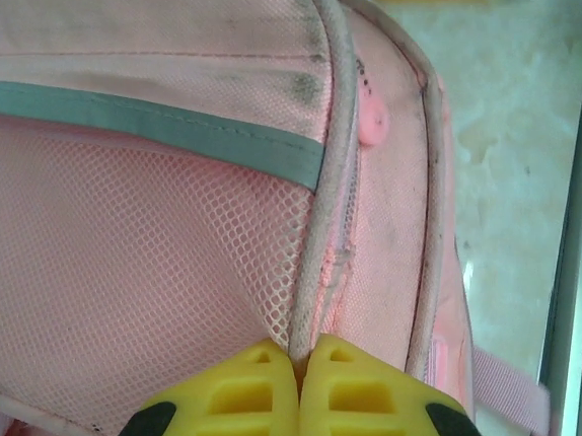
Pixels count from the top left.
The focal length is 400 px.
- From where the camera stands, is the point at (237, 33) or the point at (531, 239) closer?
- the point at (237, 33)
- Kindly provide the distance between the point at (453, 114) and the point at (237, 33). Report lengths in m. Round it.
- 0.25 m
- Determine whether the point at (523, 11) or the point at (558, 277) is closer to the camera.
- the point at (558, 277)
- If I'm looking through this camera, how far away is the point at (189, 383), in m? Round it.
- 0.07 m
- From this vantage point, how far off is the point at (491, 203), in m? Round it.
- 0.28 m
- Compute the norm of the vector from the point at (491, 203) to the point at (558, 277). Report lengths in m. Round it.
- 0.06 m
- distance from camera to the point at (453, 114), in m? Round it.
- 0.30 m
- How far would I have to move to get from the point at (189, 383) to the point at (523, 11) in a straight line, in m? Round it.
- 0.43 m
